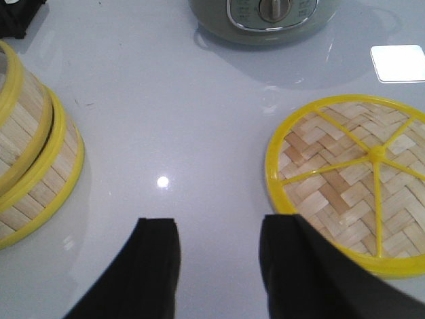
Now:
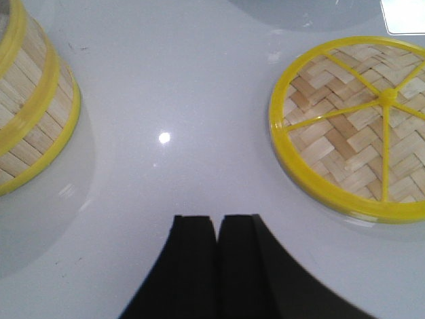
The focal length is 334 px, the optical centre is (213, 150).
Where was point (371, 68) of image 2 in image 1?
[359, 126]
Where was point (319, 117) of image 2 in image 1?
[313, 171]
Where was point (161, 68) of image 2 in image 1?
[162, 123]
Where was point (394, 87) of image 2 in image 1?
[382, 143]
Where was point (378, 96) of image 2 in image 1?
[368, 153]
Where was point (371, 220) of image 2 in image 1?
hidden
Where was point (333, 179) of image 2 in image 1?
[328, 233]
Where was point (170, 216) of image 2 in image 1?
hidden
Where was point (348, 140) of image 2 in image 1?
[341, 195]
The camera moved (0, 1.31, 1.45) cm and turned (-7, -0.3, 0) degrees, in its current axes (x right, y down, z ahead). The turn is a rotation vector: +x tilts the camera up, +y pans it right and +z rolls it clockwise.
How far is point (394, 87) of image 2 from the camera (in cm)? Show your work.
Same point in image 1: (382, 143)
Lens distortion: small
Corrected for the turn = (382, 143) rotated by (7, 0.3, 0) degrees = (386, 102)
Disparity in y = 102 − 87 = 15 px
Pixels from centre = 102 − 150 = -48 px
Depth = (focal length × move down − pixels from centre × move ahead) / disparity = (334 × 1.31 − (-48) × 1.45) / 15 = (437.54 − (-69.6)) / 15 = 507.14 / 15 = 33.8 cm
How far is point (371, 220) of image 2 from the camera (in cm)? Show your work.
Same point in image 1: hidden, so can't triangulate
Estimated depth ≈ 31.3 cm
